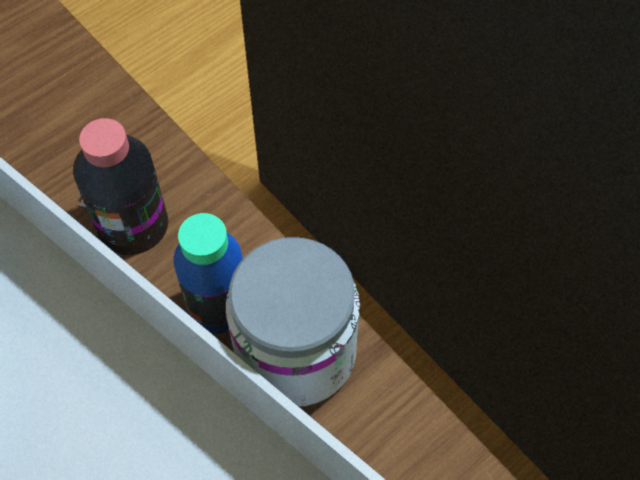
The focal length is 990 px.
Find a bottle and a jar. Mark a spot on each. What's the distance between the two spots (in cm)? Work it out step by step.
Bottle: pixel (120, 188), depth ≈ 66.1 cm
Jar: pixel (295, 317), depth ≈ 60.1 cm
Offset across the image ≈ 14.4 cm
Depth offset = 66.1 − 60.1 = 6.0 cm
Straight-line distance = √(offset across the image² + depth offset²) = √(14.4² + 6.0²) = 15.6 cm
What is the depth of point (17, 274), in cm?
72.3
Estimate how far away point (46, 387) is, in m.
0.682
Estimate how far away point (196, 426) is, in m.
0.668
